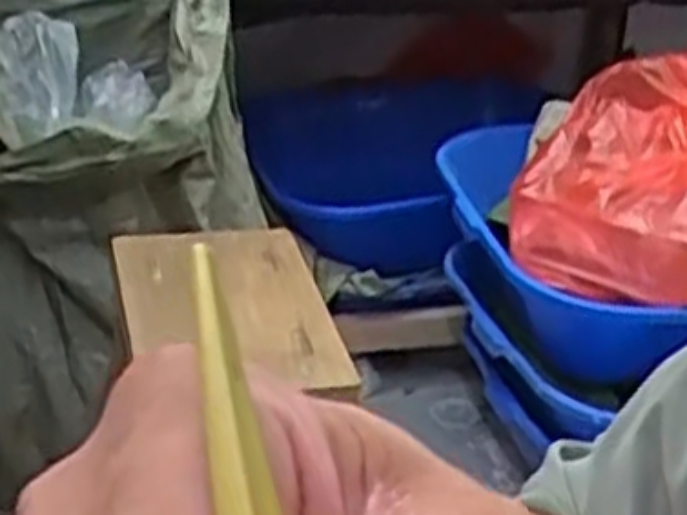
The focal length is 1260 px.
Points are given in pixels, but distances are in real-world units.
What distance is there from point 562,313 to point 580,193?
0.463 feet

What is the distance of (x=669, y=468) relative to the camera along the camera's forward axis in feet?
1.10

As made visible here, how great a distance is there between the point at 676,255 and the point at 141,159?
0.58 metres

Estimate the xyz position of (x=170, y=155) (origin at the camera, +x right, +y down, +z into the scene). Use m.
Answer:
(-0.183, -0.108, 1.333)

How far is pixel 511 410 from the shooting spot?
5.226 feet

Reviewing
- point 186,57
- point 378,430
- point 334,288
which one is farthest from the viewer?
point 334,288

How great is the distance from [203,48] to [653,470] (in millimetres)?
1134

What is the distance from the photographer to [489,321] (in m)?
1.49

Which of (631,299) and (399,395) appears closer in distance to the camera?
(631,299)

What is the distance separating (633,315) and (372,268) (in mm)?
488

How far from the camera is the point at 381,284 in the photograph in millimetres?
1805

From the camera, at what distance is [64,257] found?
1.41 metres

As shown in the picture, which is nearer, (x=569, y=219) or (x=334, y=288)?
(x=569, y=219)

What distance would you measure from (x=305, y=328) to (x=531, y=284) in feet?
1.24

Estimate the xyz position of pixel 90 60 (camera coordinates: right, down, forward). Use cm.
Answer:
(-27.9, -21.7, 139.0)

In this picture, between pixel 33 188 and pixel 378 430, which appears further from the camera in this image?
pixel 33 188

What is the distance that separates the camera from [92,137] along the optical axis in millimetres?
1378

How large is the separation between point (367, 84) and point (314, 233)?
1.001 feet

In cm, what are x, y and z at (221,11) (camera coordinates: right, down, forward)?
(-13.8, -27.7, 142.1)

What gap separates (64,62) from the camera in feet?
4.77

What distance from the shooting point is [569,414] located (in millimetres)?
1498

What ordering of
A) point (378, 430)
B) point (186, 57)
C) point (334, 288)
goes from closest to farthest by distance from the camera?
point (378, 430)
point (186, 57)
point (334, 288)

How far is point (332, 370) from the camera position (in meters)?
1.18
